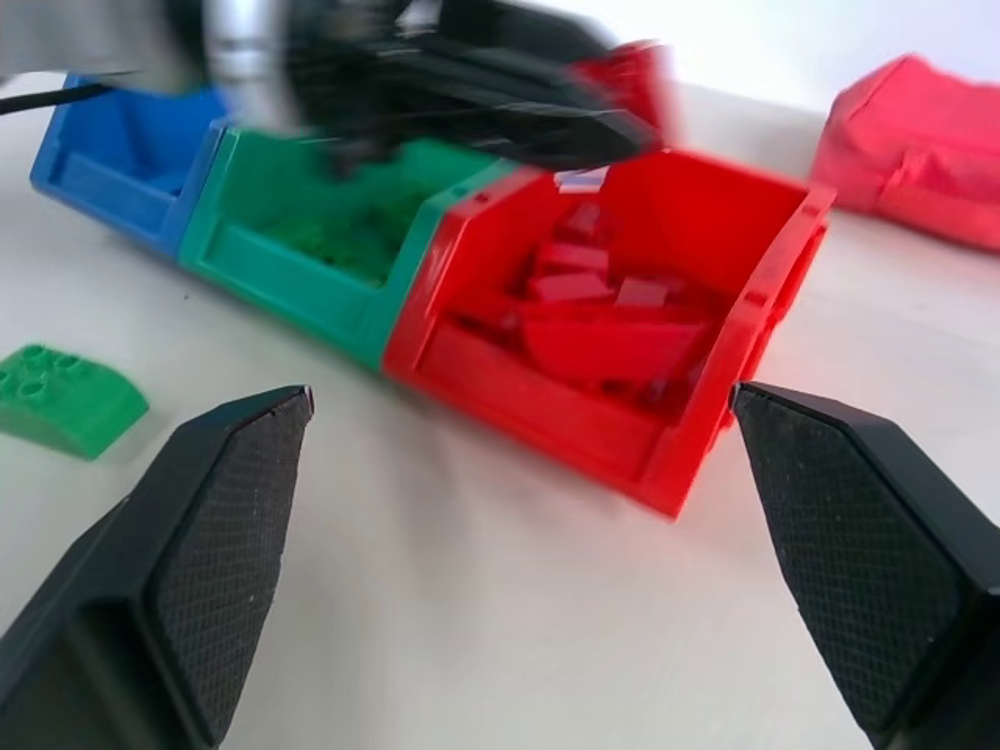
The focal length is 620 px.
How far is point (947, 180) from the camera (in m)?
0.396
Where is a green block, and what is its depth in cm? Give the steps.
Position in the image: (64, 402)
Edge pixels: (54, 447), (82, 359)
Size in pixels = sqrt((82 - 54)**2 + (447 - 359)**2) = 92 px
Actual size ~ 3.5 cm
Distance from the camera = focal length * actual size / size in pixels = 620 * 3.5 / 92 = 23.6 cm
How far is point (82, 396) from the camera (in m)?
0.232
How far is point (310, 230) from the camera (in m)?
0.319
